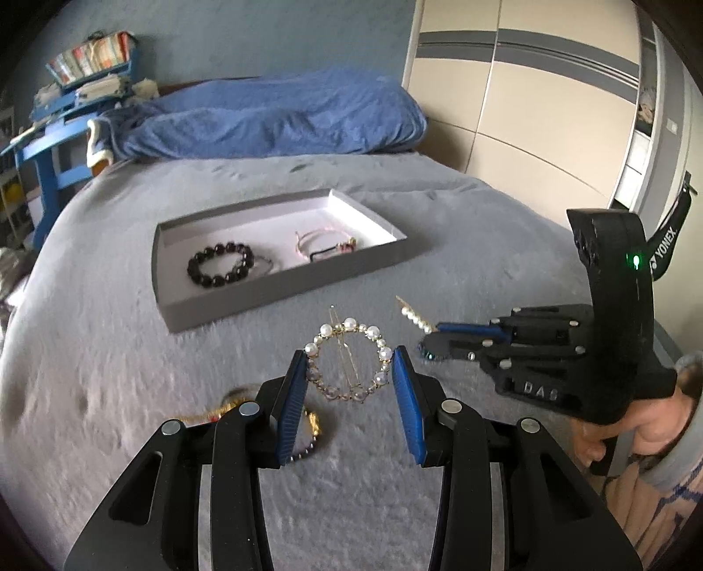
Give me the range from the camera to the blue duvet at pixel column 273, row 119. (in cm) Leave out the unit.
82.7
Give me the range from the camera to the grey tray at pixel column 281, row 288. (in cm) Leave out the unit.
25.8
Give me the range from the camera to pixel column 248, row 305. (in cm) Leave out the unit.
24.7
